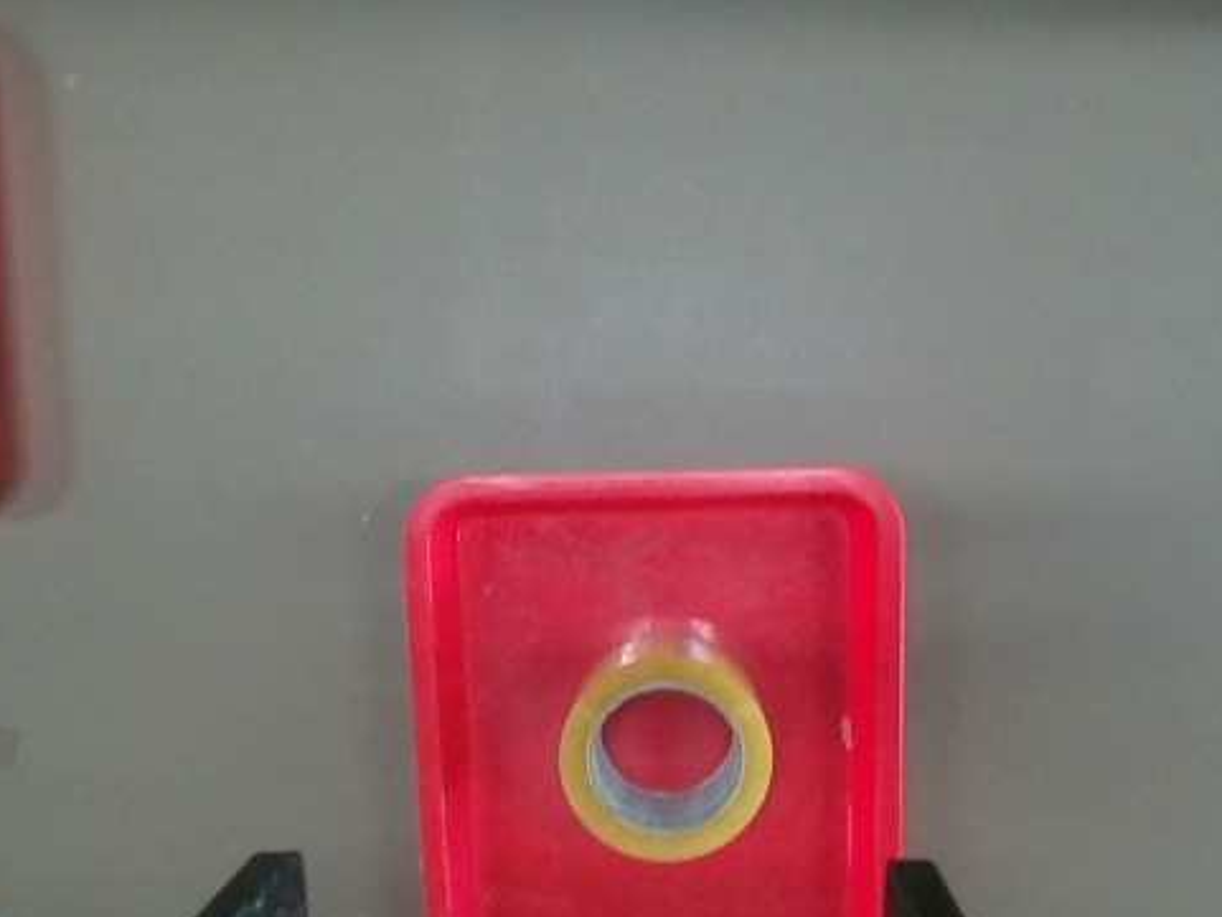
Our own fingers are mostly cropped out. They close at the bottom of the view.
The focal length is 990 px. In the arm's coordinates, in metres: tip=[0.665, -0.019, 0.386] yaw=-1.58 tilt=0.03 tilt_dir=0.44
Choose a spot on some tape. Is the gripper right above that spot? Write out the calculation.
Tape: pixel (666, 826)
Where the gripper would land: (654, 572)
Offset right in the picture ≈ 0.006 m
Offset up in the picture ≈ -0.133 m
Picture right, in the arm's axes = (cos(yaw), sin(yaw)) = (cos(-1.58), sin(-1.58)) = (-0.009, -1.000)
Picture up, in the arm's axes = (-sin(yaw), cos(yaw)) = (1.000, -0.009)
Move = offset right × picture right + offset up × picture up = 0.006 × (-0.009, -1.000) + (-0.133) × (1.000, -0.009) = (-0.133, -0.005) m
Goal = tip + move = (0.665, -0.019) + (-0.133, -0.005) = (0.532, -0.024) m
Distance to move = √((-0.133)² + (-0.005)²) = 0.133 m
Lined up (within 0.02 m)? 0.133 ≥ 0.02, so no
